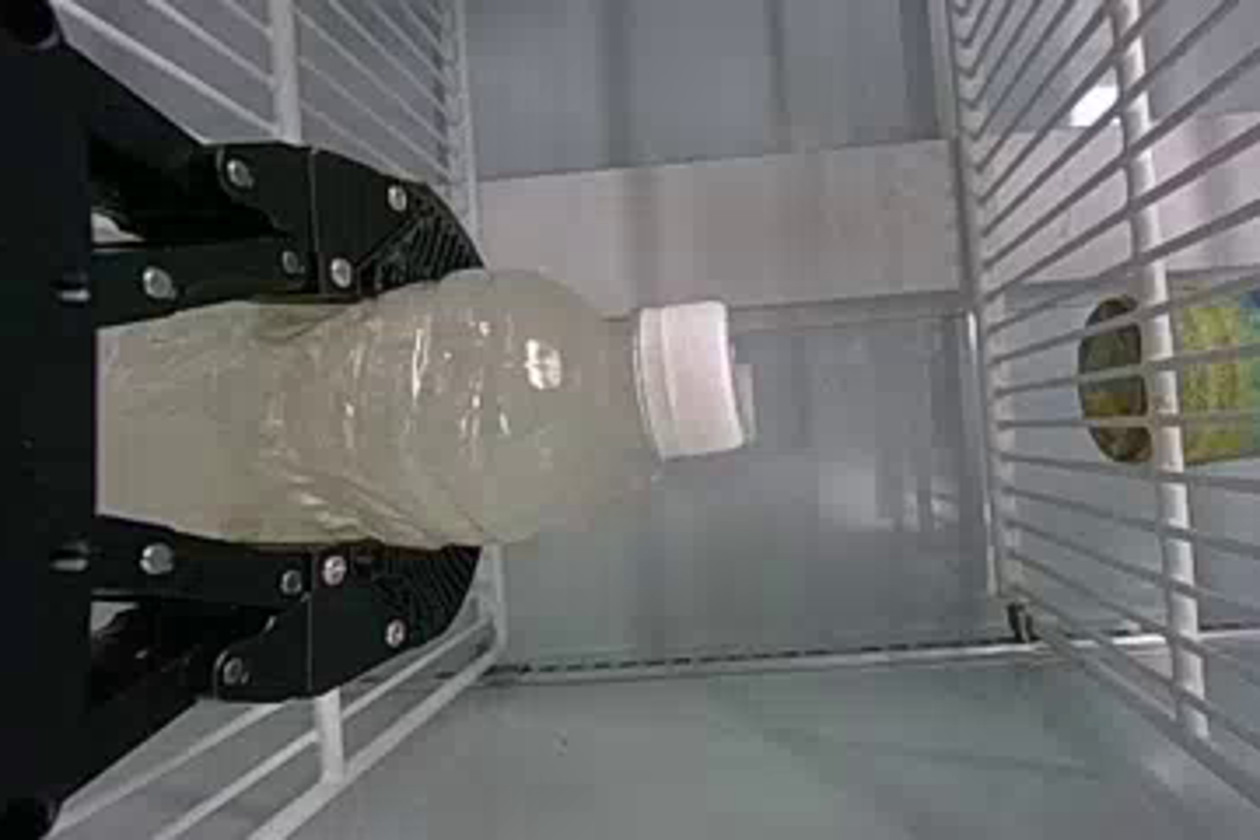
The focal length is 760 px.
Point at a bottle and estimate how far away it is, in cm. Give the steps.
Location: (428, 418)
Opposite edges: (421, 285), (421, 544)
Size in the image = 544 − 285 = 259 px
Physical size ≈ 4.9 cm
Depth = focal length × physical size ÷ size in the image = 760 × 4.9 ÷ 259 = 14.4 cm
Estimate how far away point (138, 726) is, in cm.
10.0
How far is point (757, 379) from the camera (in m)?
0.43
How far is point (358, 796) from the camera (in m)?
0.28
